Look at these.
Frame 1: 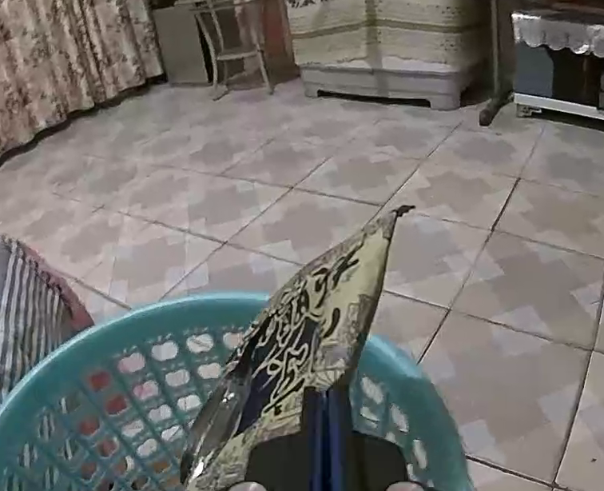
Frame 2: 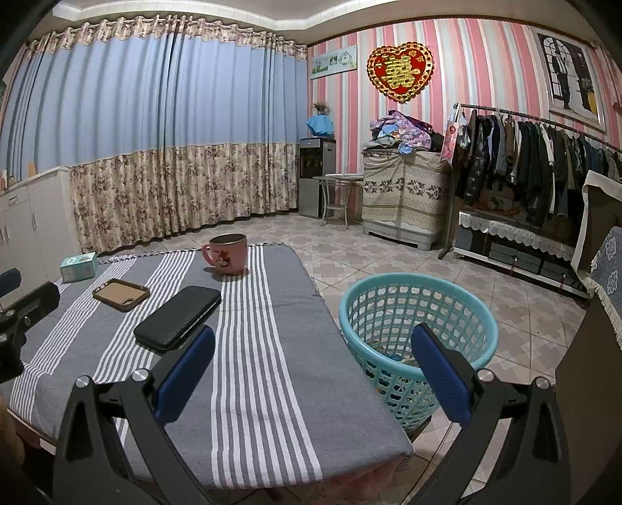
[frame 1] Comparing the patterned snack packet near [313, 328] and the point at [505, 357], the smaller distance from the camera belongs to the patterned snack packet near [313, 328].
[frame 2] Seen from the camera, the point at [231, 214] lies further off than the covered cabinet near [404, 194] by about 78.7 cm.
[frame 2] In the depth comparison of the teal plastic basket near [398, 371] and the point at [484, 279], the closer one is the teal plastic basket near [398, 371].
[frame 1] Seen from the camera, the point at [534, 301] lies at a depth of 92.2 cm.
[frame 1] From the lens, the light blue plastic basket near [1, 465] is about 21.6 cm away.
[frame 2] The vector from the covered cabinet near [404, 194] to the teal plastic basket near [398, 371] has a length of 198.7 cm.
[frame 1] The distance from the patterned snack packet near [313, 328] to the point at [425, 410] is 9.2 cm.
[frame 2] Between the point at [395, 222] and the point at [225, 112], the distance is 218.8 cm.
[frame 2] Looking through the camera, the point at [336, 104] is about 265.5 cm away.
